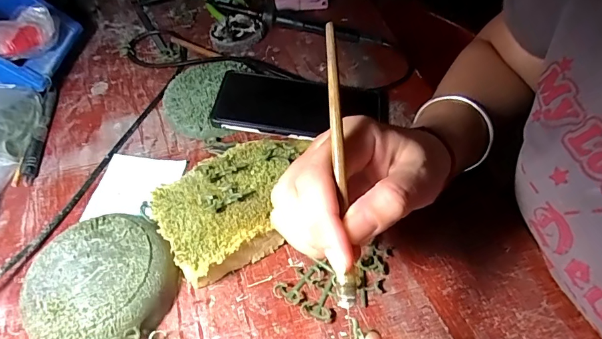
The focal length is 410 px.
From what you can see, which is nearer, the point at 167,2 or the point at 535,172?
the point at 535,172

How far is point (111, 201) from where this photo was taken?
14.87 inches

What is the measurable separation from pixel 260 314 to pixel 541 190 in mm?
205

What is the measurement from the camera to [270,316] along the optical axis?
0.295 m

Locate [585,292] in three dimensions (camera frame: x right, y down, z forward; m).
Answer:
(0.157, 0.068, 0.225)

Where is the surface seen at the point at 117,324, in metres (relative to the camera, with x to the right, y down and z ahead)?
(-0.122, 0.103, 0.272)

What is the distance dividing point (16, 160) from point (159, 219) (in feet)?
0.662

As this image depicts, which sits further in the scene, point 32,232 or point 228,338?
point 32,232

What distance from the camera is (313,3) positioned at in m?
0.548

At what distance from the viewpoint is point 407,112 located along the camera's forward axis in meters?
0.418

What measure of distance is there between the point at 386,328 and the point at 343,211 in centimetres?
12.8

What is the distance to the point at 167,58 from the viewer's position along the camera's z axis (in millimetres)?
506

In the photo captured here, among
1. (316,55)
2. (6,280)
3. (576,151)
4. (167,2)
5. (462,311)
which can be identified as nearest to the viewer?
(576,151)

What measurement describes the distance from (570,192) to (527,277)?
0.095 m

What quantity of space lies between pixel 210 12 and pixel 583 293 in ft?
1.757

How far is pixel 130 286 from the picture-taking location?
0.281 m

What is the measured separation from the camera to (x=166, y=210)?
0.319 meters

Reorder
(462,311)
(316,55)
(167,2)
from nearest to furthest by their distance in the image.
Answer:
1. (462,311)
2. (316,55)
3. (167,2)

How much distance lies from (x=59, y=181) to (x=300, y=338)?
0.921 ft

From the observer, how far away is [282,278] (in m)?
0.313

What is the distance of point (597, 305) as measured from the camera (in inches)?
8.58

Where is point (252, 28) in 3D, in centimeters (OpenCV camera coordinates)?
(-6.2, -18.2, 52.6)

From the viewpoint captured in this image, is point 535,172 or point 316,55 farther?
point 316,55
